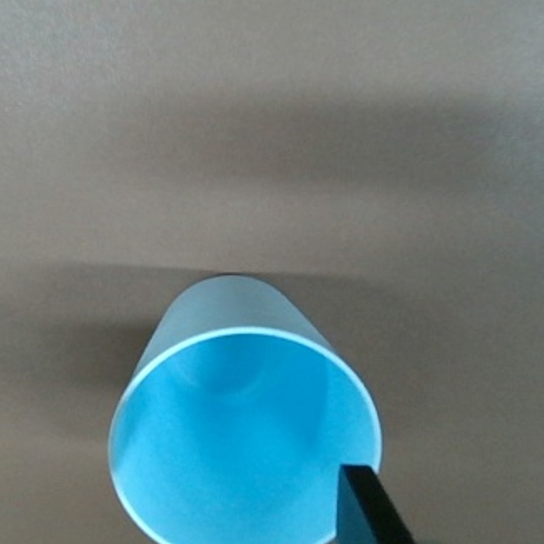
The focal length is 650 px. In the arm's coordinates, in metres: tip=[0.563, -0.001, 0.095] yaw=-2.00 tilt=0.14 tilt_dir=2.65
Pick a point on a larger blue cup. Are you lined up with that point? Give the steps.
Larger blue cup: pixel (241, 414)
Spot straight below the gripper: (165, 352)
Error right in the picture ~ 0.030 m
Error up in the picture ~ -0.022 m
Picture right, in the arm's axes = (cos(yaw), sin(yaw)) = (cos(-2.00), sin(-2.00)) = (-0.416, -0.909)
Picture up, in the arm's axes = (-sin(yaw), cos(yaw)) = (0.909, -0.416)
Move = error right * picture right + error up * picture up = 0.030 * (-0.416, -0.909) + (-0.022) * (0.909, -0.416) = (-0.032, -0.018) m
New position = tip + move = (0.563, -0.001) + (-0.032, -0.018) = (0.531, -0.019) m
Length of the move = sqrt((-0.032)**2 + (-0.018)**2) = 0.037 m
Lined up (within 0.02 m)? 0.037 >= 0.02, so no
